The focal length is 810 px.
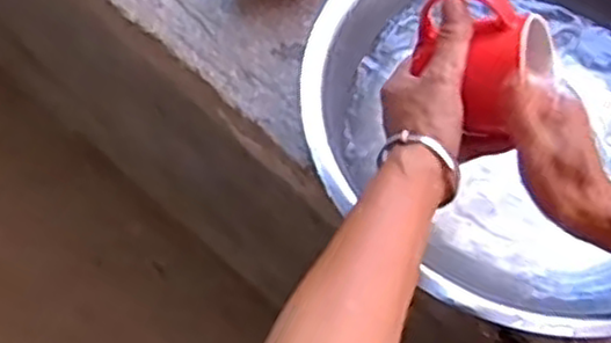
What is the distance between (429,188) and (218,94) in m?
0.308

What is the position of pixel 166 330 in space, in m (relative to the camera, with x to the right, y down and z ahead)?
(-0.232, 0.270, 1.419)

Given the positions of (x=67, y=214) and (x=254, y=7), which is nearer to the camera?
(x=254, y=7)

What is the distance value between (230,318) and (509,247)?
0.877m

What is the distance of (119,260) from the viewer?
1.497 metres

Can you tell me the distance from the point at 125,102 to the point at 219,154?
0.189 meters

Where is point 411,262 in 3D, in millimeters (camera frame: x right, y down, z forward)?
(58, 50, 440)

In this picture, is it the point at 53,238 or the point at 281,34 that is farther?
the point at 53,238

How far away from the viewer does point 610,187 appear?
0.479 meters

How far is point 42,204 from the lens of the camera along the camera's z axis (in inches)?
61.56

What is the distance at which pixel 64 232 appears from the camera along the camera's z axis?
153.4 cm

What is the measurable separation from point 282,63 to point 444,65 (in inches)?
10.15

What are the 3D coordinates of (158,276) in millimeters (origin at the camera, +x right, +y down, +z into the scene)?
(-257, 185, 1477)

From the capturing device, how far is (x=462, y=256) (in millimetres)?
603

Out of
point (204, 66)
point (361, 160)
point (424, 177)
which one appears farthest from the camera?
point (204, 66)

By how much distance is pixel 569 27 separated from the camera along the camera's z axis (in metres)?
0.673

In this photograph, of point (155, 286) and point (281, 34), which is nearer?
point (281, 34)

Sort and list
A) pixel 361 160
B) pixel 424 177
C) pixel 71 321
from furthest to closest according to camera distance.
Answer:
pixel 71 321 → pixel 361 160 → pixel 424 177

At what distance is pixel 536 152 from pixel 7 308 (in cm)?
122.1

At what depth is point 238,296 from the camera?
143.7 centimetres

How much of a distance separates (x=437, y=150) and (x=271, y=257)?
0.660 meters

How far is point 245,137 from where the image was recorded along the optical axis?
754mm

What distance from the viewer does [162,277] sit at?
1.472 metres
